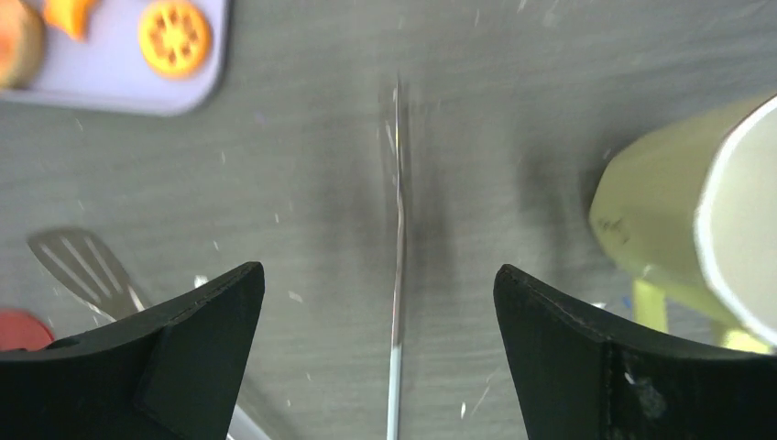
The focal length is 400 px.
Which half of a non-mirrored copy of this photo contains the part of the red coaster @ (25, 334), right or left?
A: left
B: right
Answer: A
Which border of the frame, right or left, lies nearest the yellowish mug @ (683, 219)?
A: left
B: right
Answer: B
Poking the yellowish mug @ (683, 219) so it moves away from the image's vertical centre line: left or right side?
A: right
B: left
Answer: B
